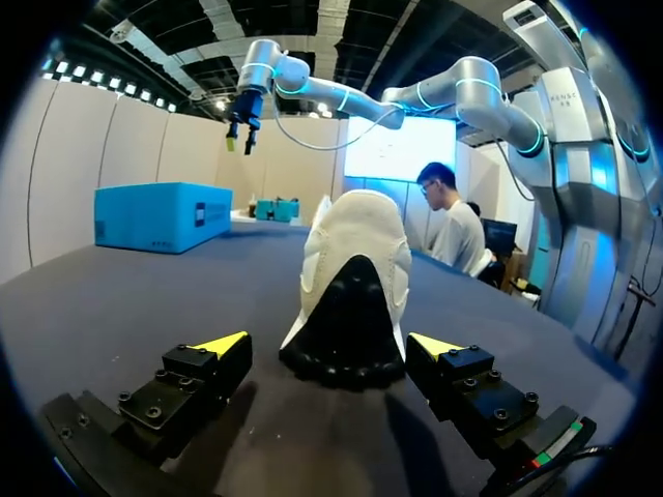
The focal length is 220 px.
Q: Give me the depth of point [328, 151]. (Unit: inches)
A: 87.7 in.
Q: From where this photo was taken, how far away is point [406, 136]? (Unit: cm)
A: 170.3 cm.
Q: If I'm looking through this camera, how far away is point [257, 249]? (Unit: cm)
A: 47.9 cm.
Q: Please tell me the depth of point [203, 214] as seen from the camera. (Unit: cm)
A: 46.0 cm.
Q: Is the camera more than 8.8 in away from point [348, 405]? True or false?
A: False.
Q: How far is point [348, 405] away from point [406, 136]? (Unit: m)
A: 2.088 m.
